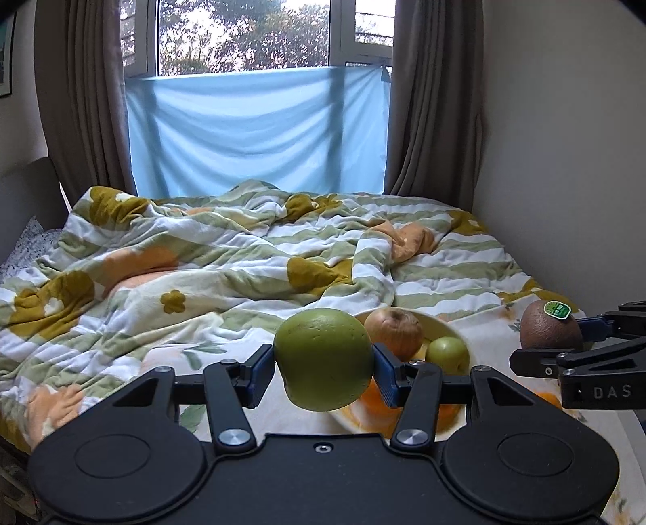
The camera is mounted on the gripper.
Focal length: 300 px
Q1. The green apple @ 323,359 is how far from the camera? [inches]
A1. 5 in.

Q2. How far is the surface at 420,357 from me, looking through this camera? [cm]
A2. 35 cm.

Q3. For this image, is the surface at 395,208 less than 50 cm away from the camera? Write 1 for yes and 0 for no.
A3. 0

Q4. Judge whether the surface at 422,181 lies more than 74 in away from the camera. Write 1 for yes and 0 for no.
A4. 0

